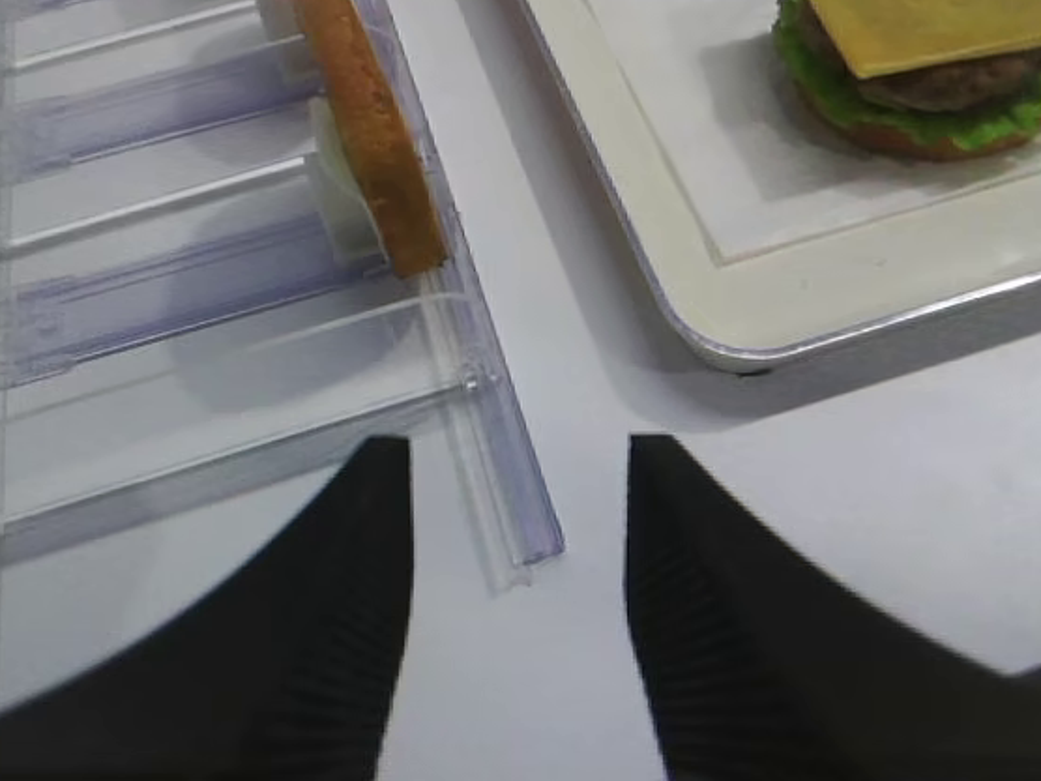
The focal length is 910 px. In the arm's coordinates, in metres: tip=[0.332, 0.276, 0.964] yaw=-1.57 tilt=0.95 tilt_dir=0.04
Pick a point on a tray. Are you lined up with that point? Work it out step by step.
Tray: pixel (762, 308)
Spot straight below the gripper: (545, 705)
Error right in the image ≈ 0.079 m
Error up in the image ≈ 0.124 m
Image right, in the arm's axes = (cos(yaw), sin(yaw)) = (cos(-1.57), sin(-1.57)) = (0.001, -1.000)
Image up, in the arm's axes = (-sin(yaw), cos(yaw)) = (1.000, 0.001)
Move = error right * image right + error up * image up = 0.079 * (0.001, -1.000) + 0.124 * (1.000, 0.001) = (0.124, -0.079) m
Goal = tip + move = (0.332, 0.276) + (0.124, -0.079) = (0.456, 0.197) m
Distance to move = sqrt(0.124^2 + (-0.079)^2) = 0.147 m
Lined up (within 0.02 m)? 0.147 >= 0.02, so no
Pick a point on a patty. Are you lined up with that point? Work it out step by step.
Patty: pixel (957, 87)
Spot straight below the gripper: (545, 705)
Error right in the image ≈ 0.147 m
Error up in the image ≈ 0.185 m
Image right, in the arm's axes = (cos(yaw), sin(yaw)) = (cos(-1.57), sin(-1.57)) = (0.001, -1.000)
Image up, in the arm's axes = (-sin(yaw), cos(yaw)) = (1.000, 0.001)
Move = error right * image right + error up * image up = 0.147 * (0.001, -1.000) + 0.185 * (1.000, 0.001) = (0.185, -0.147) m
Goal = tip + move = (0.332, 0.276) + (0.185, -0.147) = (0.517, 0.129) m
Distance to move = sqrt(0.185^2 + (-0.147)^2) = 0.236 m
Lined up (within 0.02 m)? 0.236 >= 0.02, so no
